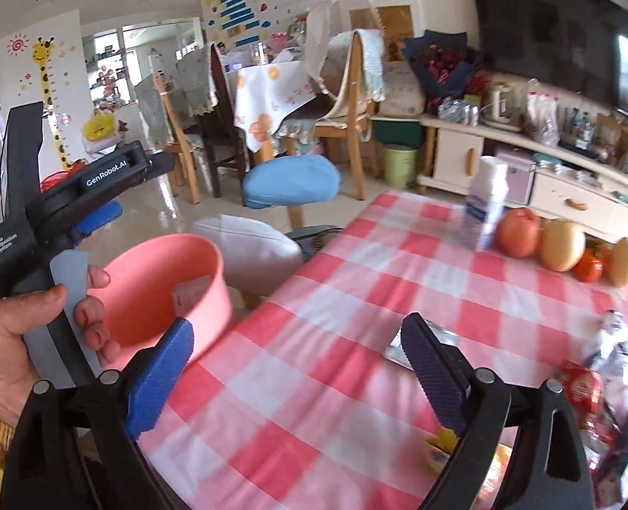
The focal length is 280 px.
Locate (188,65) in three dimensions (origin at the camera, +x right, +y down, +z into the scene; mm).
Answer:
(-632, -974, 1070)

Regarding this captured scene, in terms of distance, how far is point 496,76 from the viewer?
3.346 feet

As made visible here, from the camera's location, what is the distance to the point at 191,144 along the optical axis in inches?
58.56

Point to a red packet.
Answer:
(578, 383)

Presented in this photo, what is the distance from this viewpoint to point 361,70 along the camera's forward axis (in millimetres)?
1058

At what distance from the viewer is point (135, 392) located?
0.063 m

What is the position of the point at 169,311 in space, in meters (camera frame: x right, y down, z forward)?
(-0.241, 0.098, 0.412)

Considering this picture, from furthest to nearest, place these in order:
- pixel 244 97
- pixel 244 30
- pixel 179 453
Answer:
pixel 244 30 → pixel 244 97 → pixel 179 453

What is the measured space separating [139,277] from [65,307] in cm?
27.5

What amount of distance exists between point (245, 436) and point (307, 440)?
0.053m

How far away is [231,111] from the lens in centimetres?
118.9

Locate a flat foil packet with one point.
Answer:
[398,347]

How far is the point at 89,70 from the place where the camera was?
2151mm

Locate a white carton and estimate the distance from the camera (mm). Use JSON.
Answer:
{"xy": [486, 205], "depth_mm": 320}

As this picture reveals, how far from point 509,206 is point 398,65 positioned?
3.237 feet

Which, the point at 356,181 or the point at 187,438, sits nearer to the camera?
the point at 187,438

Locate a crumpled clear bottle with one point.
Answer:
(612, 340)

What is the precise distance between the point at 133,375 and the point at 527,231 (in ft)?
1.448

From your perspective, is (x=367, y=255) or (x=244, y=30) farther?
(x=244, y=30)

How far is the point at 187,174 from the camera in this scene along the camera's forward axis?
157.8 centimetres

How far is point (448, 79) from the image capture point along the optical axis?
1043 mm

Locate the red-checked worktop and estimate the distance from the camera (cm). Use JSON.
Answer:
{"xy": [300, 309], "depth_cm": 31.4}
